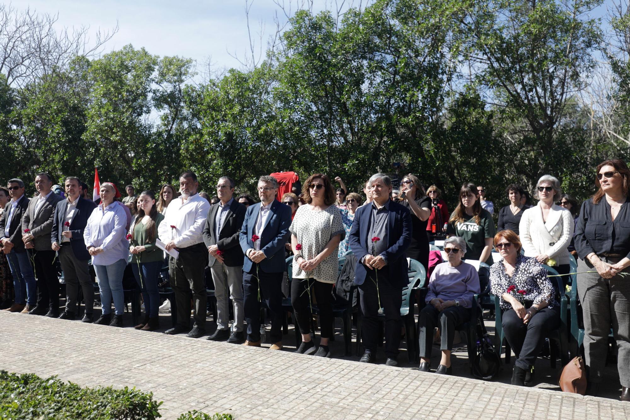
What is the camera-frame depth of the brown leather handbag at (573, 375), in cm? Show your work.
Edges: (576, 356), (577, 393)
Actual span across the line of sight ≈ 32.5 cm
Span in pixels = √((577 − 576)² + (393 − 356)²) = 37 px
Focal length ≈ 530 px
Distance = focal length × actual span ÷ span in pixels = 530 × 32.5 ÷ 37 = 465.5 cm
